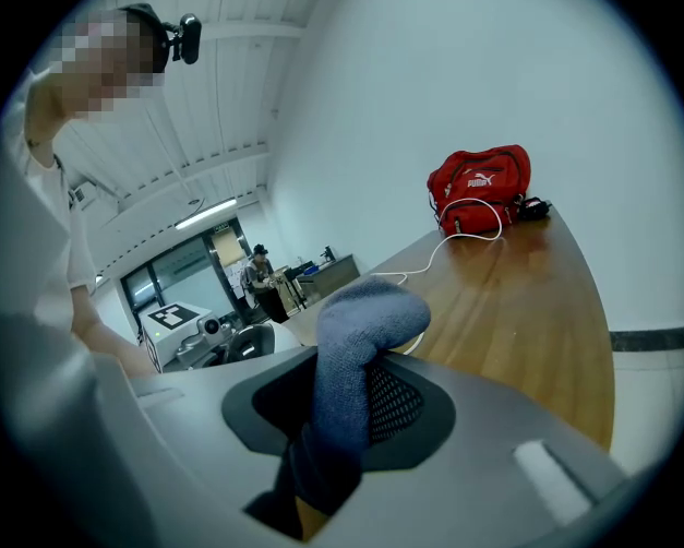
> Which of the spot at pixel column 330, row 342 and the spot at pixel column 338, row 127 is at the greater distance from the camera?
spot at pixel column 338, row 127
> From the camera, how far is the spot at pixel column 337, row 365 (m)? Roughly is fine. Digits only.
0.08
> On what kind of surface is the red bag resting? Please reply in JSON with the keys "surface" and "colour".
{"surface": "wooden table", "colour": "brown"}
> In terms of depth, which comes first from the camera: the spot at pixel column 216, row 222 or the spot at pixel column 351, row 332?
spot at pixel column 351, row 332
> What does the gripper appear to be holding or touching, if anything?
A blue-grey fabric item
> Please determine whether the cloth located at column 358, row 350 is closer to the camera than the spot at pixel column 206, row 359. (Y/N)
Y
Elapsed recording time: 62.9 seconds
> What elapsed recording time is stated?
62.9 seconds
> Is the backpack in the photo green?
No, the backpack is red.
